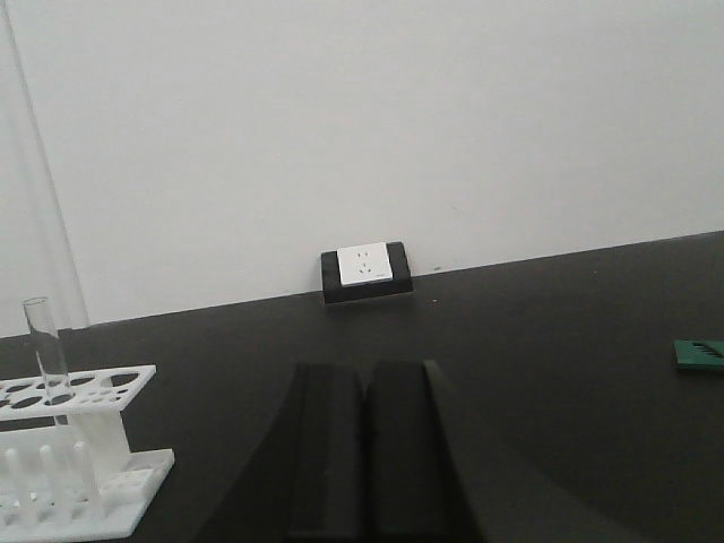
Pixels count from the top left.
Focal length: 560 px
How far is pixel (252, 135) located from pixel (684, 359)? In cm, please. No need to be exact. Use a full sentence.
The actual distance between pixel (252, 135) and pixel (684, 359) is close to 69 cm.
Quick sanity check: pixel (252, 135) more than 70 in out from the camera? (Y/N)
N.
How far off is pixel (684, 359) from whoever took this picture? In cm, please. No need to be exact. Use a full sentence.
Pixel (684, 359) is at a depth of 56 cm.
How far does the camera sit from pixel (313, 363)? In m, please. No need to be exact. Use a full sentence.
The camera is separated from pixel (313, 363) by 0.67 m.
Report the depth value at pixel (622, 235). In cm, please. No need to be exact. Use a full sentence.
Measured from the camera, pixel (622, 235) is 101 cm away.
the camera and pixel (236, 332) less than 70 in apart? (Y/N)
Y.
